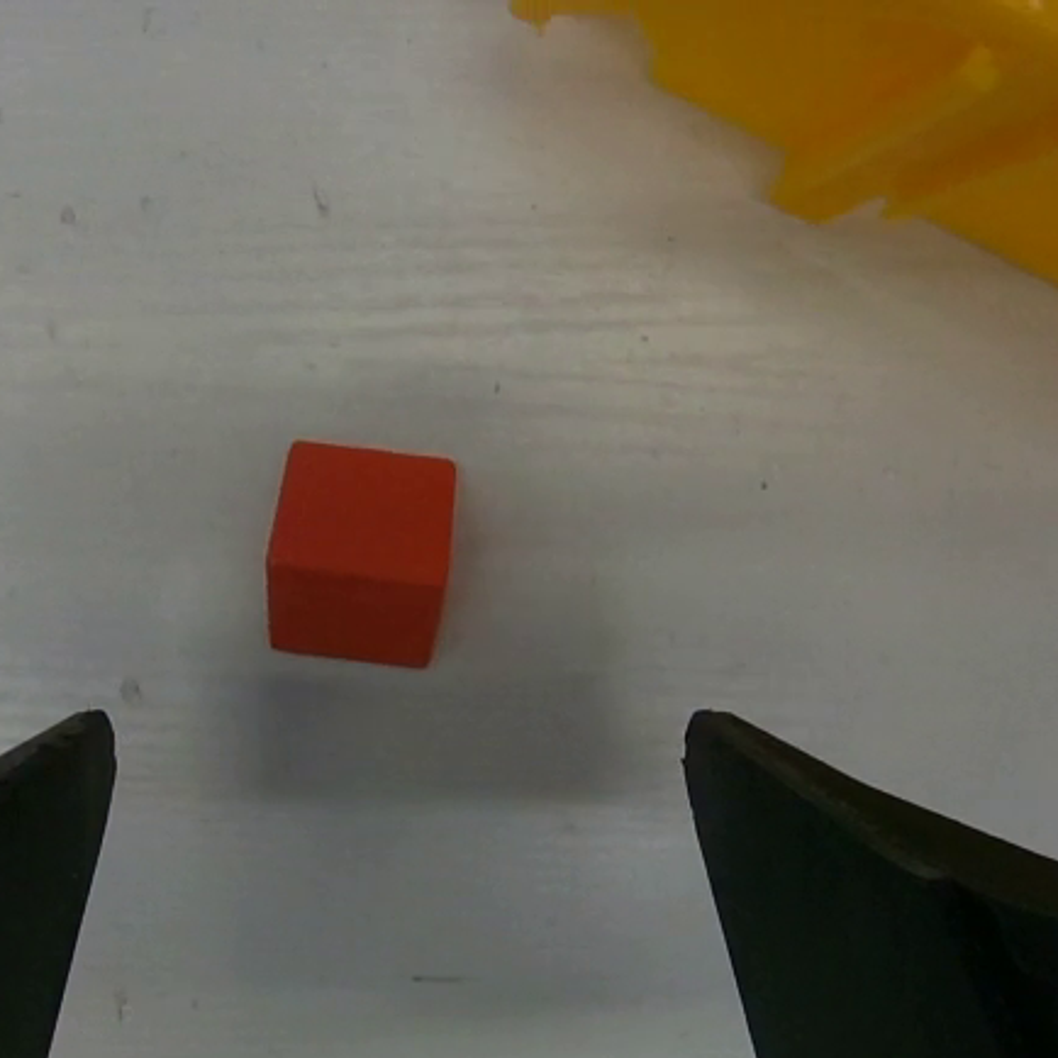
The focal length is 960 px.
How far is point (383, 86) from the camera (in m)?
0.162
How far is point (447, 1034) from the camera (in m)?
0.194
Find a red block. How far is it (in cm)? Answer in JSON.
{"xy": [364, 518], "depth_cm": 16.4}
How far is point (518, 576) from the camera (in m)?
0.177
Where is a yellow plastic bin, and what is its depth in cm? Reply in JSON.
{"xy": [998, 120], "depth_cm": 11.5}
